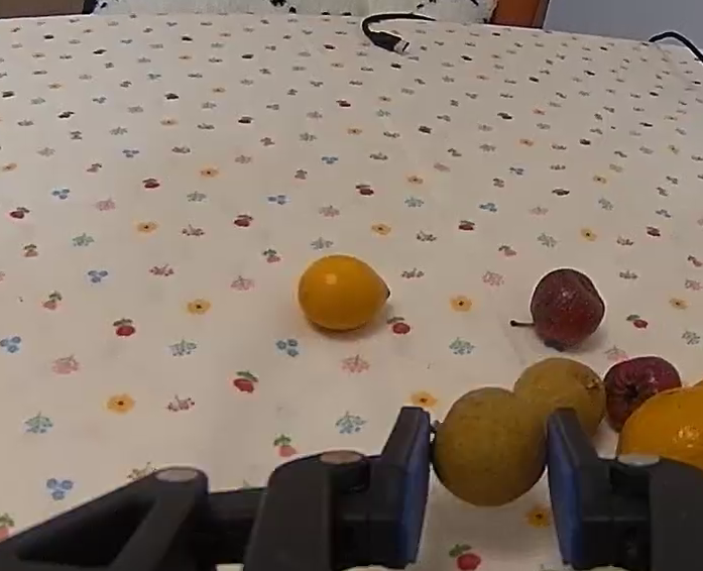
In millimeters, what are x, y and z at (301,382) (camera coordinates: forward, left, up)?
(218, 15, -28)

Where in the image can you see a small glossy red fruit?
(640, 382)

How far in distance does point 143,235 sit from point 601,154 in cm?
22.9

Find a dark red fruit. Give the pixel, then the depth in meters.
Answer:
(568,309), 0.233 meters

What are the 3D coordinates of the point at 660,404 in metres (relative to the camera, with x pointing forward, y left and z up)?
(0.177, -0.077, -0.031)

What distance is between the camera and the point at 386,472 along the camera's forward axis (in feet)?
0.367

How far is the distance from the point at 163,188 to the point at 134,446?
132 mm

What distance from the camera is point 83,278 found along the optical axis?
9.58 inches

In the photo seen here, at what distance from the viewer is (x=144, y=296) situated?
24.0 cm

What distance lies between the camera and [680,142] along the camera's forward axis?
388mm

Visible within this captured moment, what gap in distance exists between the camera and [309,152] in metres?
0.330

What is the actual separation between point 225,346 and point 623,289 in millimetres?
151

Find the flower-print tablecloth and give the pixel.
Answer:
[99,201]

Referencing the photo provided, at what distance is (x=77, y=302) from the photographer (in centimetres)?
23.4

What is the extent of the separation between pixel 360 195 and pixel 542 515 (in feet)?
0.525

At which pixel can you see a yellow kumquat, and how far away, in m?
(343, 292), 0.228 m

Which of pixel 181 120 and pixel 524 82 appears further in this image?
pixel 524 82

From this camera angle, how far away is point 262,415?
0.677ft

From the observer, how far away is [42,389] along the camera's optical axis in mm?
202

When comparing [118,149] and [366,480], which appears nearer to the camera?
[366,480]

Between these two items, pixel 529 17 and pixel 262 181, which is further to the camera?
pixel 529 17
